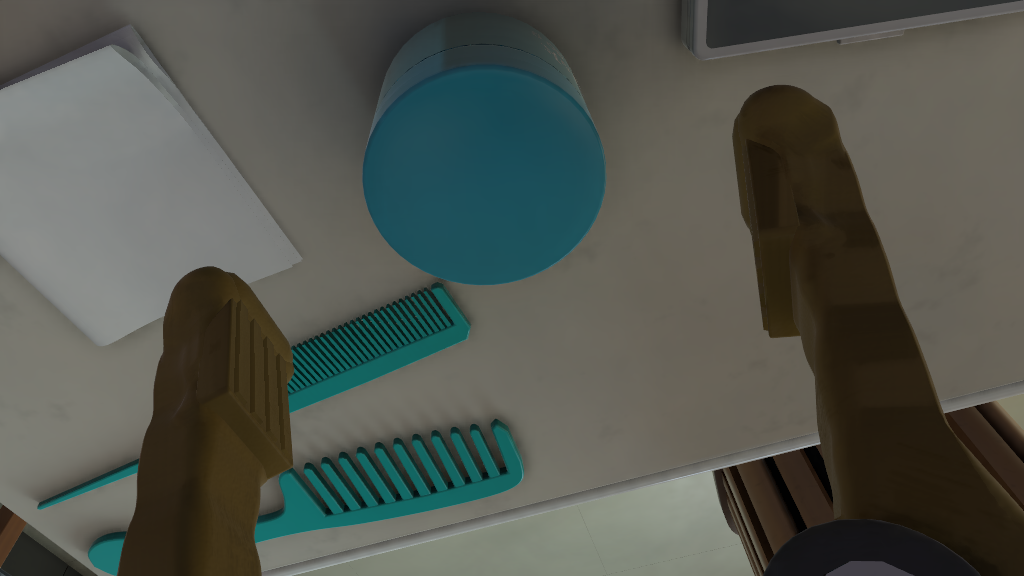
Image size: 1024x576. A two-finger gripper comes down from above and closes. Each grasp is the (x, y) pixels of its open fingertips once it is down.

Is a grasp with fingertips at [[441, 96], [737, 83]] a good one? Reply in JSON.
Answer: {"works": false, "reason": "finger_hits_object"}

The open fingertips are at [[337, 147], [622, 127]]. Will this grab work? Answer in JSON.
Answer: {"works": true}

